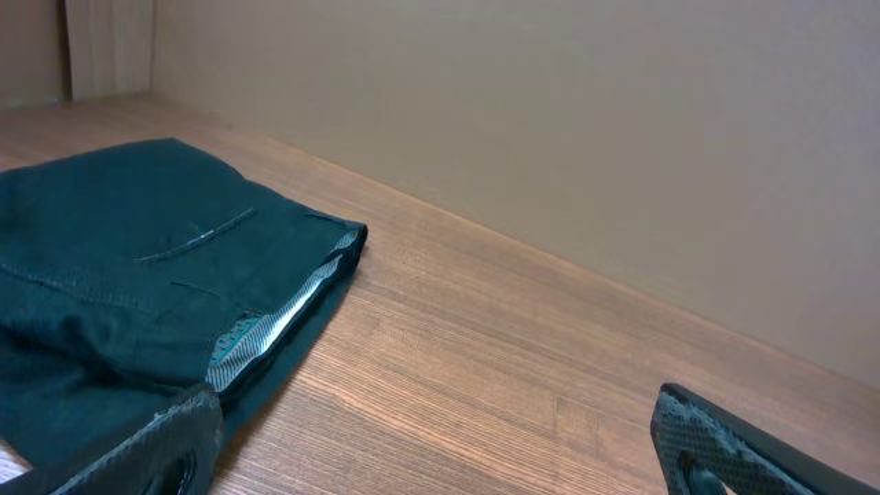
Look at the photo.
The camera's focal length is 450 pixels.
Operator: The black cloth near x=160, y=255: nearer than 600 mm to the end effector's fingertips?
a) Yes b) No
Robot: a
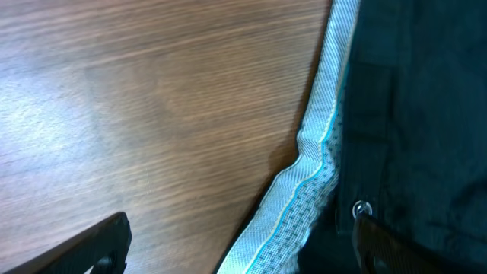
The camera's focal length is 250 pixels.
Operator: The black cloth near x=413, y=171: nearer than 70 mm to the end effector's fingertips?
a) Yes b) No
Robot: b
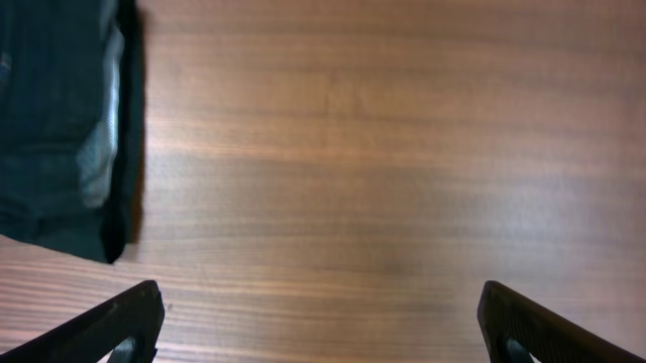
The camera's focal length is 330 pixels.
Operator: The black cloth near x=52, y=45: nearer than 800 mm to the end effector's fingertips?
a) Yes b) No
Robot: a
